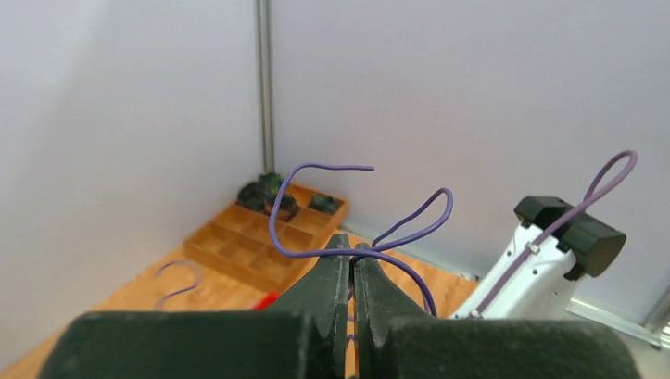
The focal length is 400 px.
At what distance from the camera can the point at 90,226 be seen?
76.0 cm

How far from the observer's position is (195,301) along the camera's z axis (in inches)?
33.20

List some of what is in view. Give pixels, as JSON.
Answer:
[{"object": "purple cable", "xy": [271, 225]}]

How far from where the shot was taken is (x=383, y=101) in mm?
925

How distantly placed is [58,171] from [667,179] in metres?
1.08

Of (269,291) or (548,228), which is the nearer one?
(548,228)

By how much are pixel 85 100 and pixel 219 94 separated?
0.31 m

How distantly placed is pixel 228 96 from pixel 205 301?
1.557 ft

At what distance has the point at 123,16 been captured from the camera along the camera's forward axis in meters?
0.69

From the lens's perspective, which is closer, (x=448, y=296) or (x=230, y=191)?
(x=448, y=296)

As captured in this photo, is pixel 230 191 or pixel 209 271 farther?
pixel 230 191

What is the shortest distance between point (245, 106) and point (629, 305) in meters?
1.02

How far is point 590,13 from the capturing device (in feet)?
2.17

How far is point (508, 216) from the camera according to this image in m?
0.90

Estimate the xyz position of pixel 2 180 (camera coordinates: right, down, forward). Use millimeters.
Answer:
(-496, -14, 614)

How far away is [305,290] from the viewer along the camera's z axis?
94 mm

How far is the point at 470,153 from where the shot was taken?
876 mm

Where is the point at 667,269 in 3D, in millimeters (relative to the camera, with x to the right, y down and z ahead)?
(680, 163, 774)
